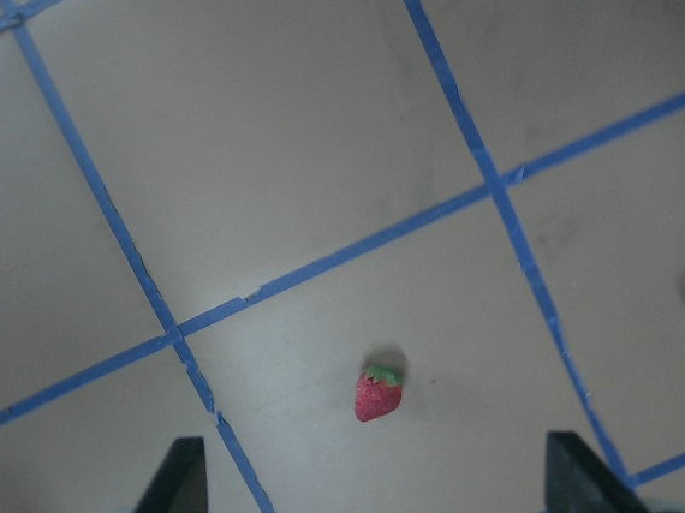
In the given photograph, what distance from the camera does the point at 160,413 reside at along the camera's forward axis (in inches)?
15.89

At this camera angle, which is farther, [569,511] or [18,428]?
[18,428]

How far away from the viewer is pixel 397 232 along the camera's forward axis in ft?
1.251

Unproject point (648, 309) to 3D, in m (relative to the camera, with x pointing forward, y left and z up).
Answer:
(0.387, -0.210, -0.036)

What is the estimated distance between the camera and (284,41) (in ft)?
1.187

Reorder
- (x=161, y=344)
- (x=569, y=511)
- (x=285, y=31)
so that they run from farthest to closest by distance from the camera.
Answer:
(x=161, y=344) > (x=285, y=31) > (x=569, y=511)

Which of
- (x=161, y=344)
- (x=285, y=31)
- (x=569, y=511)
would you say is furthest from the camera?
(x=161, y=344)

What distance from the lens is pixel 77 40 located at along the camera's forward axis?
1.192 ft

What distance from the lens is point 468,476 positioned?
409 mm

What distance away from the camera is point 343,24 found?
0.360 meters

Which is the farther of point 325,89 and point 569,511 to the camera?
point 325,89

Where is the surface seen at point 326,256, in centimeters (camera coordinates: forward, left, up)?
(38.5, 1.1, 0.0)

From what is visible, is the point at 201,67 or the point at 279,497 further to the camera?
the point at 279,497

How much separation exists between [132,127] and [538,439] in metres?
0.357

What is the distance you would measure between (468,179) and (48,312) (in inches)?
12.12

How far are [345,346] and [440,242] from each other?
0.099 meters

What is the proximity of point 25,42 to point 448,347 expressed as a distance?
0.354 metres

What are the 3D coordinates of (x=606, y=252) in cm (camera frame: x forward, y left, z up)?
(38.2, -17.8, 0.3)

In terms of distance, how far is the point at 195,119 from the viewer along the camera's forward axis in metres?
0.370

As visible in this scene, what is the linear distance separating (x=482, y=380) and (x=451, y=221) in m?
0.115

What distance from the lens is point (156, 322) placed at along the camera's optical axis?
1.290 ft

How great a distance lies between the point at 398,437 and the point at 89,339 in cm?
23.3

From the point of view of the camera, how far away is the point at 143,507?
0.112m
